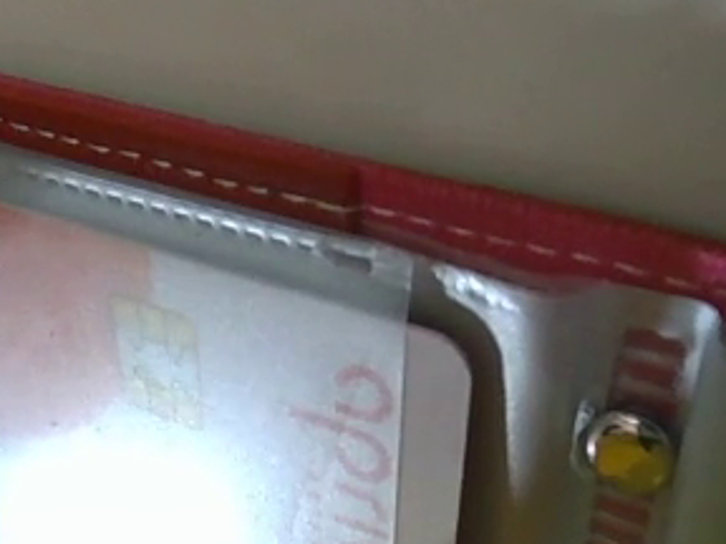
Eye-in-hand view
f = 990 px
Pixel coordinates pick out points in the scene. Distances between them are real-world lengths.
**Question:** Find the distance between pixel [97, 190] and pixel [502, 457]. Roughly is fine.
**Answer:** 4 cm

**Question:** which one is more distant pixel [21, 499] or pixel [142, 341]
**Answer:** pixel [21, 499]

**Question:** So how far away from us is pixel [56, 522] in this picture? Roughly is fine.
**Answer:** 10 cm

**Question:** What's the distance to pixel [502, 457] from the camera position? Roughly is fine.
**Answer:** 7 cm

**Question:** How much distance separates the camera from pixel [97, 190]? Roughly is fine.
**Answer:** 8 cm

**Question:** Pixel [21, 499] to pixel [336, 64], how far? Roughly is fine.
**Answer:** 6 cm

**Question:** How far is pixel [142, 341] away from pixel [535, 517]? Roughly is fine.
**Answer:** 4 cm

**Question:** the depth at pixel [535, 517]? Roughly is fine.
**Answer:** 7 cm

